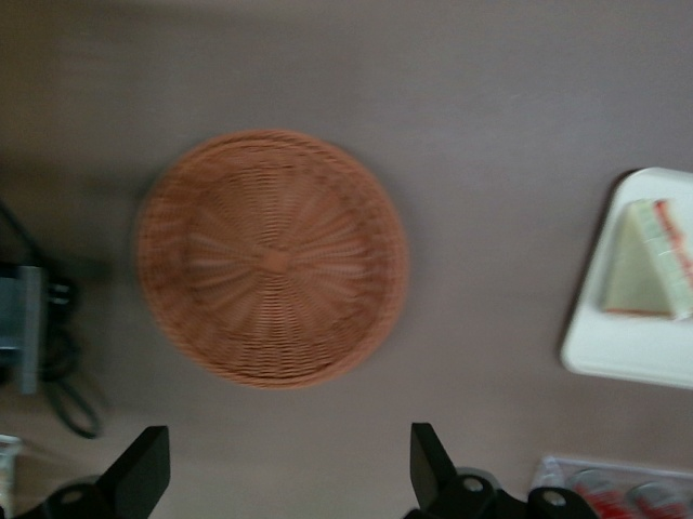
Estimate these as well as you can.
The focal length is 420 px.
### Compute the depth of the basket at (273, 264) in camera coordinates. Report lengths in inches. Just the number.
19.4

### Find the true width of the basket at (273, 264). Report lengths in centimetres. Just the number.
28.6

